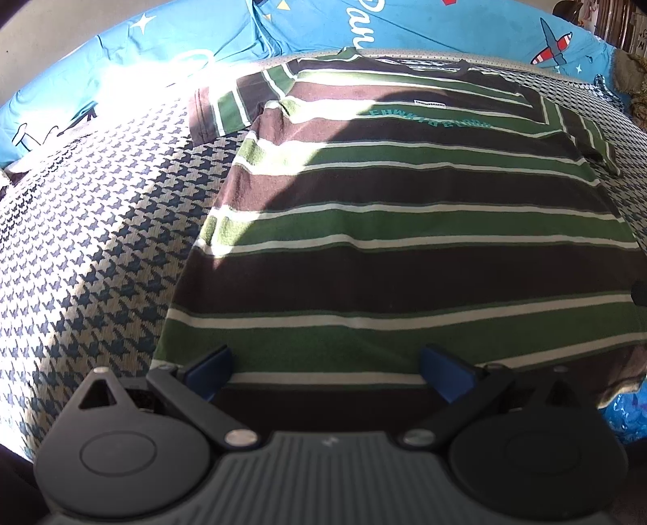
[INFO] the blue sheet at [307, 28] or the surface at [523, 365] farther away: blue sheet at [307, 28]
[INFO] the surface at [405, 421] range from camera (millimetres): 129
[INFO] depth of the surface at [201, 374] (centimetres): 10.8
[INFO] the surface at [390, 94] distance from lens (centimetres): 30.5
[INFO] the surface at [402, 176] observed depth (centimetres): 22.5
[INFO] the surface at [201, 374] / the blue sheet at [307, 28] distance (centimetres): 51.0
